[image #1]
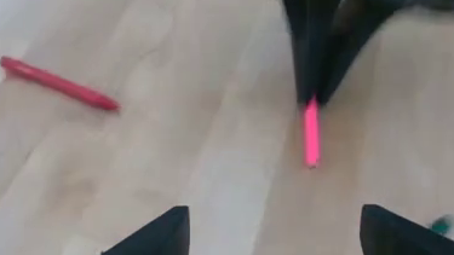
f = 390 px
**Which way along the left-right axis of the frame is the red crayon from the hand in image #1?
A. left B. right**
A. left

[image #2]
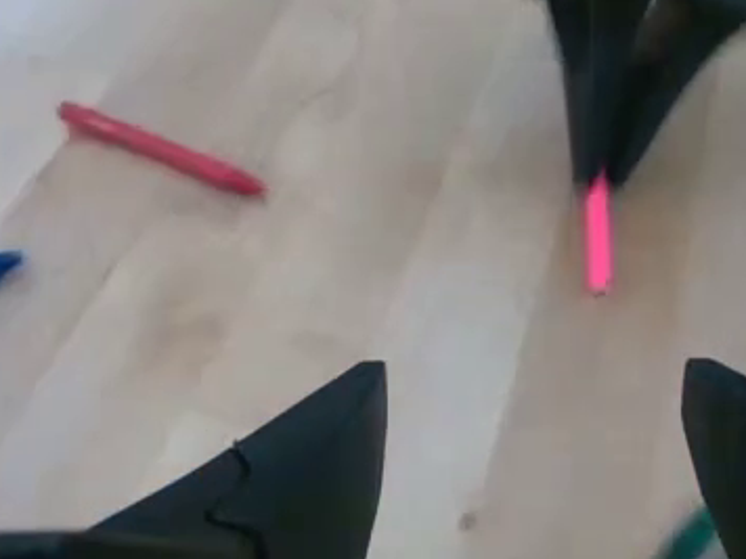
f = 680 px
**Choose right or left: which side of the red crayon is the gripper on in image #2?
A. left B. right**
B. right

